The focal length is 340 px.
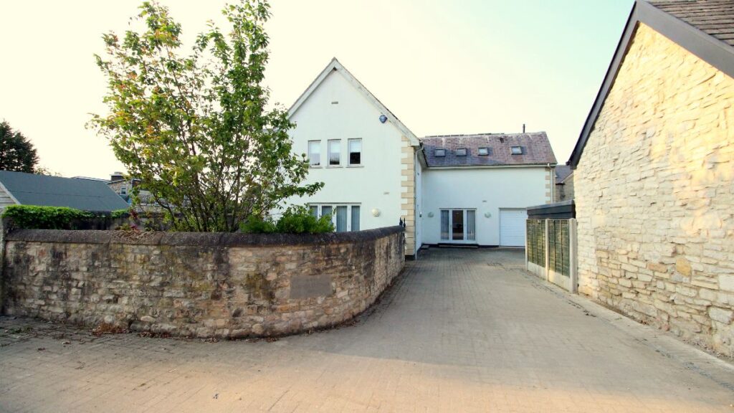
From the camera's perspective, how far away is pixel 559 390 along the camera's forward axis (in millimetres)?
3732

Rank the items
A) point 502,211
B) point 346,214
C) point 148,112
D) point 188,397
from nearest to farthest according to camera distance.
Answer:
point 188,397
point 148,112
point 346,214
point 502,211

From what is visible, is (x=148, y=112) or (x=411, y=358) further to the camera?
(x=148, y=112)

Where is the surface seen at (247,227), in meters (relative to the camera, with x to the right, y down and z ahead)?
(-1.96, 0.35, 5.60)

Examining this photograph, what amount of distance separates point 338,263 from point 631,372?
170 inches

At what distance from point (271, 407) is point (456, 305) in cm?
510

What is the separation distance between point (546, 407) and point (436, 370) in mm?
1245

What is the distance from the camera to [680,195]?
5.24 m

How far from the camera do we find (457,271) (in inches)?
477

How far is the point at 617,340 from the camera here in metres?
5.28

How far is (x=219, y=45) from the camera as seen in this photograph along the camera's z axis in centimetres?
598

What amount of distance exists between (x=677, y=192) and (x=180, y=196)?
8217 mm

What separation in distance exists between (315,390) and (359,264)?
3120mm

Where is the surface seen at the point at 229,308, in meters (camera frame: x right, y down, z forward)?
(-2.10, 1.56, 5.21)

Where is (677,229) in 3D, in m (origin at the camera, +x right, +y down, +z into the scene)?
(4.82, 0.36, 5.28)

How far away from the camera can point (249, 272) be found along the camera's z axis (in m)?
5.28

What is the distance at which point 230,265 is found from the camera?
17.3 ft

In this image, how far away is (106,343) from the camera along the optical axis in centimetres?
503

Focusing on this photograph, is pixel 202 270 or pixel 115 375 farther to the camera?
pixel 202 270

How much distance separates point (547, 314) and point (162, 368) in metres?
6.72

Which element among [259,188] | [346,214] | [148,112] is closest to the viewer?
[148,112]

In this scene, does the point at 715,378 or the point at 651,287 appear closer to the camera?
the point at 715,378

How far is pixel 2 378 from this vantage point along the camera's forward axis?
12.9ft
